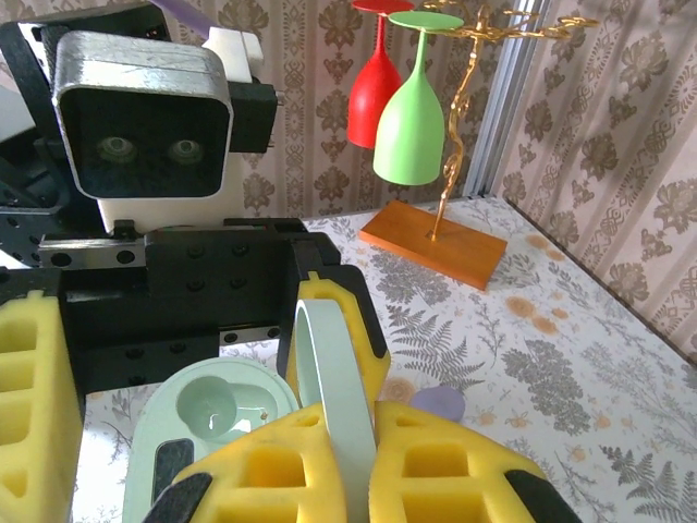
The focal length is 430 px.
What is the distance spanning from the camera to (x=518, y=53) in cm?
72.6

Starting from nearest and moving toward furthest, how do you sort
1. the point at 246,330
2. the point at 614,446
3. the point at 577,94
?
the point at 246,330, the point at 614,446, the point at 577,94

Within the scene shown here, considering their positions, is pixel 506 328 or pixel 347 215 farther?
pixel 347 215

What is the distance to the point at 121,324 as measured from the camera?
0.479ft

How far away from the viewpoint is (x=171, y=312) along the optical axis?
0.15 m

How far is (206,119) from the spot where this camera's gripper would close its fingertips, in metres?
0.09

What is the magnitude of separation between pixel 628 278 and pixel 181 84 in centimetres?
69.3

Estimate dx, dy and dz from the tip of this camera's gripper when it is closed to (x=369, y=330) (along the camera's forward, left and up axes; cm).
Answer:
(4.4, -0.5, 1.3)

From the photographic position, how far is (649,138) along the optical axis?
56.9 centimetres

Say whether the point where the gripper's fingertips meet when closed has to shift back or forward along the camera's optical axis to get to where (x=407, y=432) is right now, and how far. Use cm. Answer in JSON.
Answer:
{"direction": "back", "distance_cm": 1.8}

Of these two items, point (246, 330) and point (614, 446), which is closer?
point (246, 330)

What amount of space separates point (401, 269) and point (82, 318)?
21.06 inches

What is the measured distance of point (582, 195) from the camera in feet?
2.25

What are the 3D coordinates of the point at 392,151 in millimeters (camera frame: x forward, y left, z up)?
(486, -47, 124)

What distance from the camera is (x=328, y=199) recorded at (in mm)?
816

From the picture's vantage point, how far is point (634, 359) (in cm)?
54.2

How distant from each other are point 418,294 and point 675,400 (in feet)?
1.08

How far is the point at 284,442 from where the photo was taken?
72 mm

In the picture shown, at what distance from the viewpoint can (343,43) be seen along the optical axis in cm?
65.0

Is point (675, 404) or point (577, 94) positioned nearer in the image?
point (675, 404)

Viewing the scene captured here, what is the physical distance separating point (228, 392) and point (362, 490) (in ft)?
0.18

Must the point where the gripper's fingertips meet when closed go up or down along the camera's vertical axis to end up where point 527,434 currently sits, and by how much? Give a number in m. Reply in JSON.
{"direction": "down", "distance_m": 0.148}

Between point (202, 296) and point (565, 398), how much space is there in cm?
47.1

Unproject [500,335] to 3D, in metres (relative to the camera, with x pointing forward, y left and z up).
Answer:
(0.557, -0.195, -0.097)

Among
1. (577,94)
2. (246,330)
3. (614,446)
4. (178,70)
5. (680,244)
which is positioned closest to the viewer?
(178,70)

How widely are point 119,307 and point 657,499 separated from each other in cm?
50.4

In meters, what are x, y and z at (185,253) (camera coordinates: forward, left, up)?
(0.147, 0.058, 0.003)
